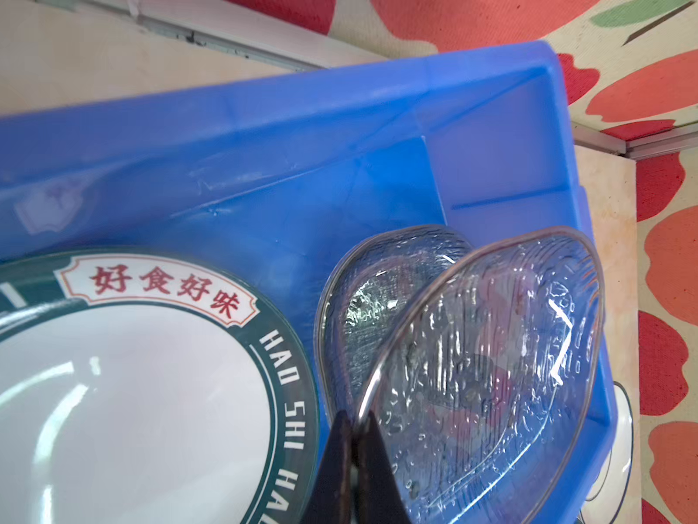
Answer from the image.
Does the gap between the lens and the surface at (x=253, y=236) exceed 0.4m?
Nope
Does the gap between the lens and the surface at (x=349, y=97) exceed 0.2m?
Nope
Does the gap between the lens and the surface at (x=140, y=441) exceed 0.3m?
Nope
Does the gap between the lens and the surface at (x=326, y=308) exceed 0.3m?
Nope
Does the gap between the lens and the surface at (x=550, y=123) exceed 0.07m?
Yep
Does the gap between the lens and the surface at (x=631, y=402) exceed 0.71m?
Nope
